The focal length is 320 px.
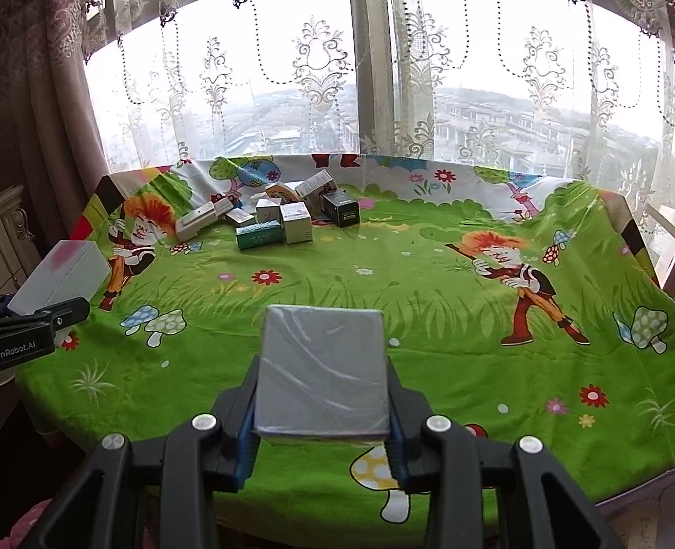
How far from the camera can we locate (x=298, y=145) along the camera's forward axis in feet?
2.23

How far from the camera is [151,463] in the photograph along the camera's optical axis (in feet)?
0.19

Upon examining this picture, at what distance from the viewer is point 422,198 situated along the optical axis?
598mm

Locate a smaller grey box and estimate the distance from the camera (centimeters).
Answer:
(324,372), 9.3 centimeters

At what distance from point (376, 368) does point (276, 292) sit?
295mm

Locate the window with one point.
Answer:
[308, 62]

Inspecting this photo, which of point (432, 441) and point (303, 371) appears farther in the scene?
point (303, 371)

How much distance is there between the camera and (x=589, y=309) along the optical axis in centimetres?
29.9

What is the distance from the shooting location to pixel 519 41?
1.414ft

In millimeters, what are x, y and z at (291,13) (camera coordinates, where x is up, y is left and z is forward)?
(542, 87, 488)

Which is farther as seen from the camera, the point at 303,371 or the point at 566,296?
the point at 566,296

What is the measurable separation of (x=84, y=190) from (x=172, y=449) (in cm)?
77.8

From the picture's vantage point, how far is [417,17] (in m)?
0.47

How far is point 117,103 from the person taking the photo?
1.953 feet

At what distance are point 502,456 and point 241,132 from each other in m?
0.77

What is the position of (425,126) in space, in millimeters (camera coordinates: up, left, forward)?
(312, -187, 601)

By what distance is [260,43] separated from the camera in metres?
0.53

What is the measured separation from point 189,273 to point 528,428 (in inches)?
17.58

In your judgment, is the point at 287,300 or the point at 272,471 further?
the point at 287,300
